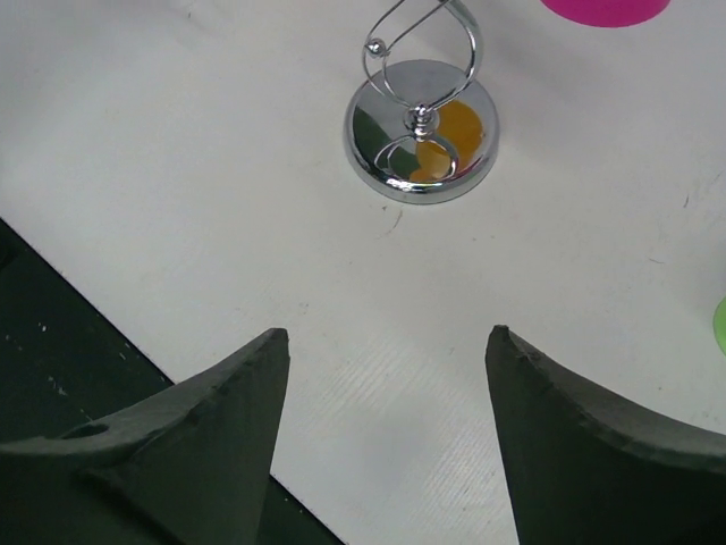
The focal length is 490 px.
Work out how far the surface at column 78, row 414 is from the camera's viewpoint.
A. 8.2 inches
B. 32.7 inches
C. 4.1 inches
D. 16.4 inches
D.

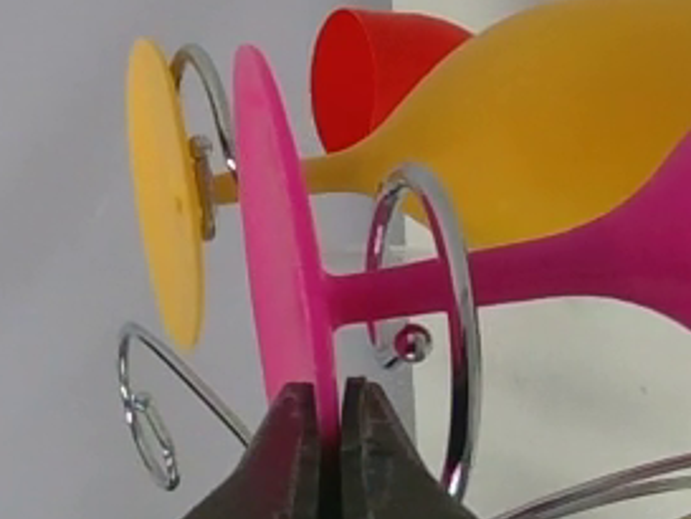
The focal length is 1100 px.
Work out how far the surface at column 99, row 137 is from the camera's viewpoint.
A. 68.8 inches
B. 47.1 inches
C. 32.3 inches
C.

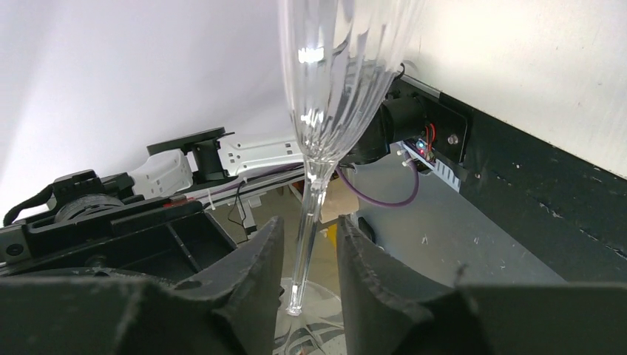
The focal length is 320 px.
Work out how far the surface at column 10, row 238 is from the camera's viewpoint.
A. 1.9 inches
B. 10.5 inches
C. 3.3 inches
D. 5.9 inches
D.

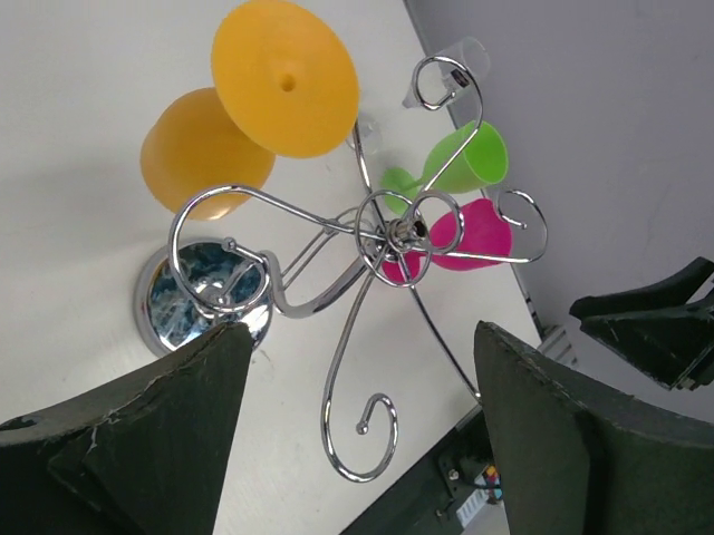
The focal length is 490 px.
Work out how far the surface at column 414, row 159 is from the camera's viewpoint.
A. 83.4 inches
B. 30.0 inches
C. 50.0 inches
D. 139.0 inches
B.

